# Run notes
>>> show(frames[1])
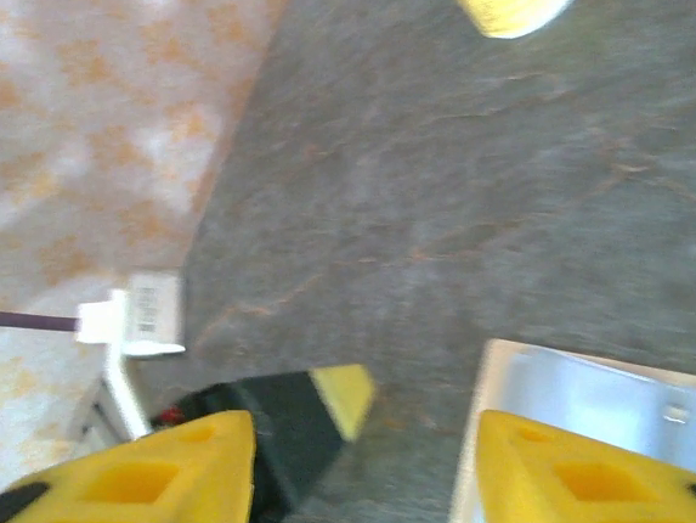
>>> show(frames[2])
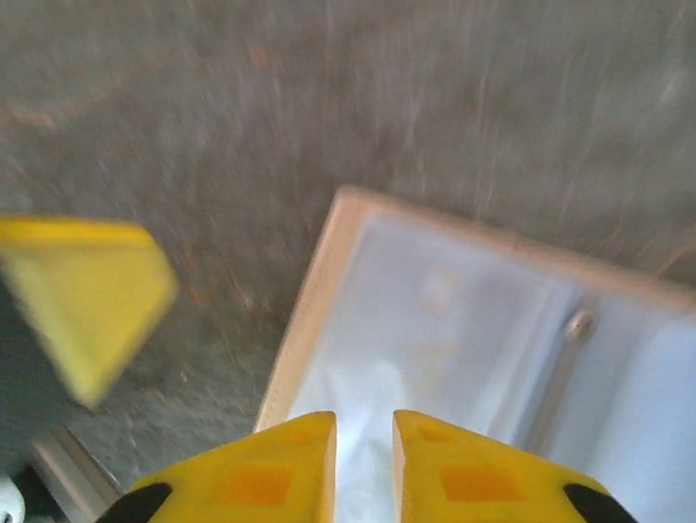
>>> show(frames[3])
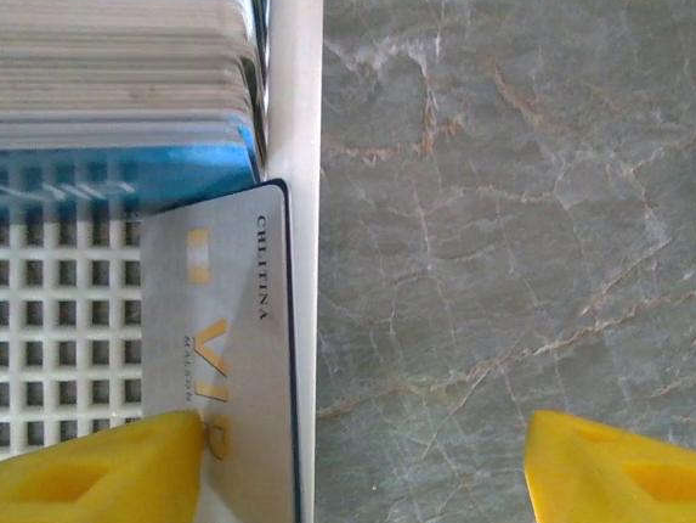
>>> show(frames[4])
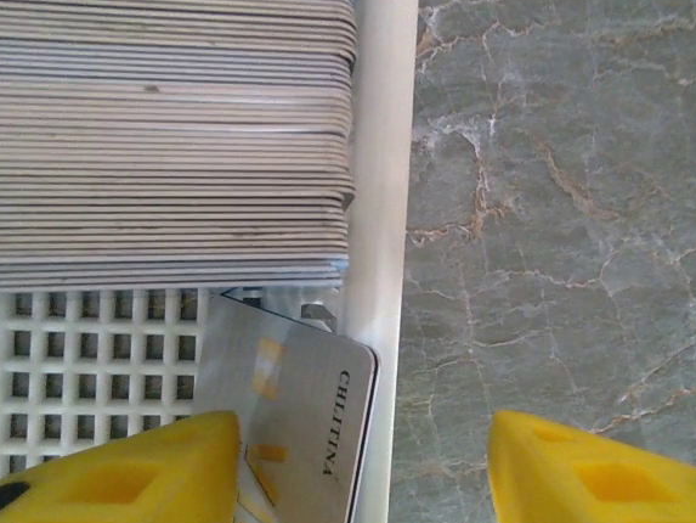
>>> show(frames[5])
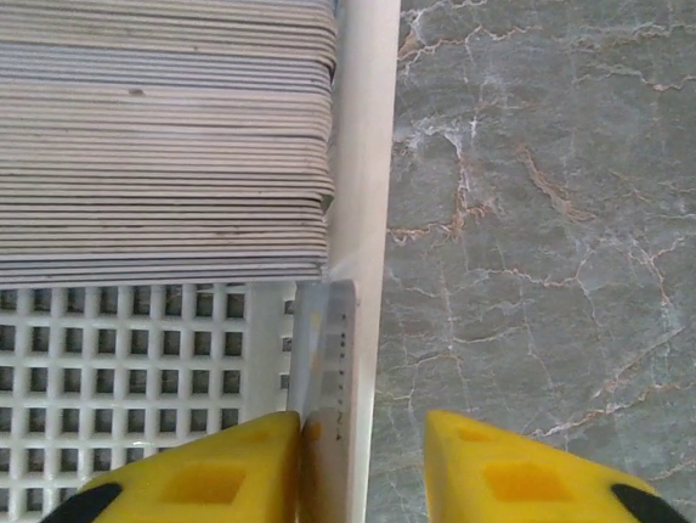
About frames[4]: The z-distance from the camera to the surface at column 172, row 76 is 2.4 inches.
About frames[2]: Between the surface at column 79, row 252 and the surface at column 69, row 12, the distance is 9.8 inches.
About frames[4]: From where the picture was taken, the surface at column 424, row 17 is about 4.8 inches away.
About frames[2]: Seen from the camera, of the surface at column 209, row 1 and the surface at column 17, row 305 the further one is the surface at column 209, row 1.
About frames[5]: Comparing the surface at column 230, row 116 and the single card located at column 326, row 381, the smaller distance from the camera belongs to the surface at column 230, row 116.
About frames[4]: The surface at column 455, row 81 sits 4.9 inches from the camera.
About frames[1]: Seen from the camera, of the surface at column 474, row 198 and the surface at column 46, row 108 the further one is the surface at column 46, row 108.
